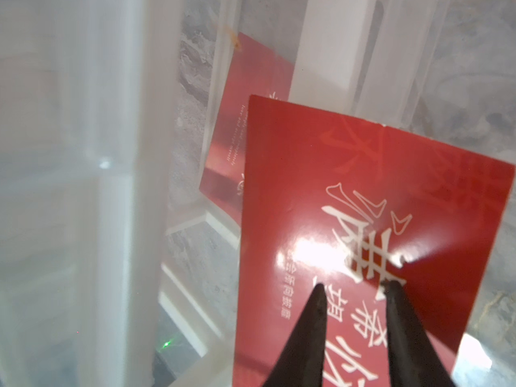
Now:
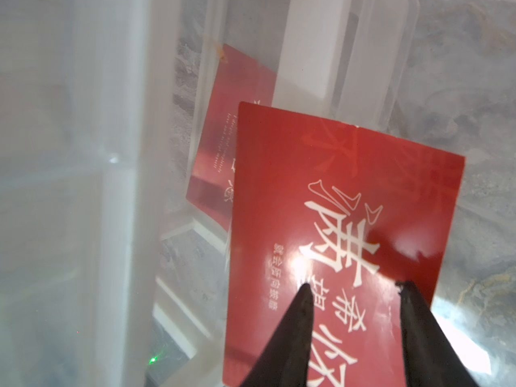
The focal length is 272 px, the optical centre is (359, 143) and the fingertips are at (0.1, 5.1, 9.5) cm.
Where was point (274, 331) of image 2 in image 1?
[287, 340]
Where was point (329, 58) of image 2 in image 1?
[355, 48]
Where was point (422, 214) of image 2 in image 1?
[459, 226]
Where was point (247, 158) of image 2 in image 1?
[257, 157]
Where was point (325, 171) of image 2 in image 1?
[345, 173]
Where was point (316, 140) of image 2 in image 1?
[336, 139]
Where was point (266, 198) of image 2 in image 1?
[280, 202]
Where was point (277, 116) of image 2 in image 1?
[292, 111]
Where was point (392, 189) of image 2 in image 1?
[424, 197]
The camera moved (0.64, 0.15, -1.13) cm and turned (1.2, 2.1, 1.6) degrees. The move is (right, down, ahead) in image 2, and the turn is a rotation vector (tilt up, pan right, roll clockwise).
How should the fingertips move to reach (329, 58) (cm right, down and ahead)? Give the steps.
In image 1: (355, 48)
Lens distortion: small
Corrected for the turn = (355, 48) rotated by (-1.2, -2.1, -1.6) degrees = (343, 55)
Parallax in x = 343 − 329 = 14 px
Pixels from centre = 343 − 359 = -16 px
Depth = (focal length × move right − pixels from centre × move ahead) ÷ parallax = (272 × 0.64 − (-16) × (-1.13)) ÷ 14 = (174.08 − 18.08) ÷ 14 = 156 ÷ 14 = 11.1 cm
Right of the camera ≈ -1.2 cm
Down from the camera ≈ -3.2 cm
From the fingertips = (right, down, depth) − fingertips = (-1.2, -3.2, 11.1) − (0.1, 5.1, 9.5) = (-1.3, -8.3, 1.6) cm
Between the fingers? no
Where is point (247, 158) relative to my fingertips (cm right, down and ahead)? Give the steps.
In image 1: (257, 157)
Lens distortion: small
Corrected for the turn = (257, 157) rotated by (-1.2, -2.1, -1.6) degrees = (246, 166)
Parallax in y = 166 − 158 = 8 px, too small to triangulate
Depth by eye ≈ 10.6 cm
Right of the camera = (x − centre x) × depth ÷ focal length = (247 − 359) × 10.6 ÷ 272 = -4.4 cm
Down from the camera = (y − centre y) × depth ÷ focal length = (158 − 143) × 10.6 ÷ 272 = 0.6 cm
From the fingertips = (right, down, depth) − fingertips = (-4.4, 0.6, 10.6) − (0.1, 5.1, 9.5) = (-4.5, -4.5, 1.1) cm
Between the fingers? no
